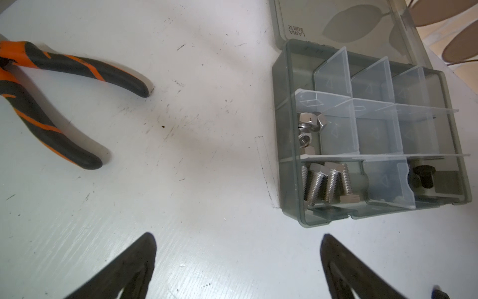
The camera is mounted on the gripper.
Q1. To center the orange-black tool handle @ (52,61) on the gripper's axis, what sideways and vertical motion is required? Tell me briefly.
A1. It's 6.7 inches to the left and 3.4 inches up.

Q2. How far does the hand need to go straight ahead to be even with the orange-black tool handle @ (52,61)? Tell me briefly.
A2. 4.2 inches or so.

